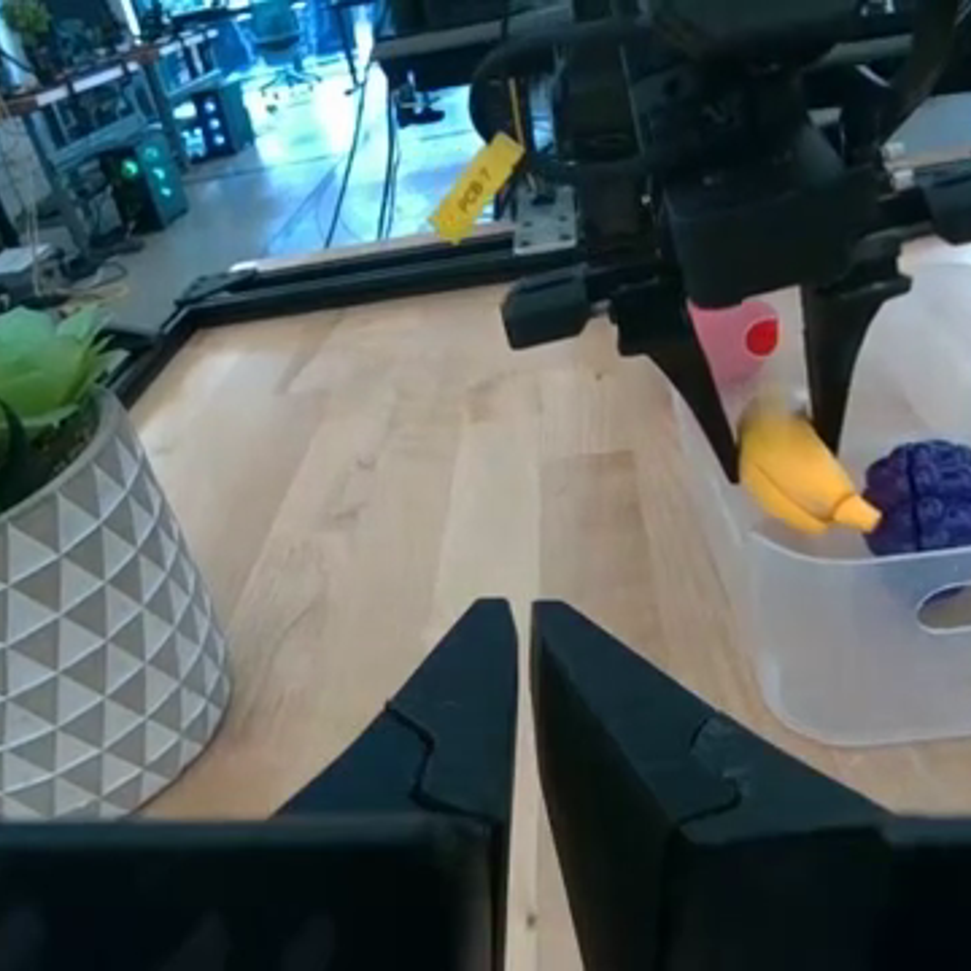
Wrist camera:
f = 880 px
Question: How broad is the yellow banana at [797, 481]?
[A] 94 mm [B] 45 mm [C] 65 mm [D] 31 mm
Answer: [D] 31 mm

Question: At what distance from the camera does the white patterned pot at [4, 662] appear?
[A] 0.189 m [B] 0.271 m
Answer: [B] 0.271 m

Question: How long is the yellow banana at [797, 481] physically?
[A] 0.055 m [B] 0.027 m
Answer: [A] 0.055 m

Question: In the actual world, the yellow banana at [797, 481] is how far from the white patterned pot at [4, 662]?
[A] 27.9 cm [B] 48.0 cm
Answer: [A] 27.9 cm

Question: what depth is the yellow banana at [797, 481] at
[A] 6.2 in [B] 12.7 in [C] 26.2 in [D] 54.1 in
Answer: [B] 12.7 in

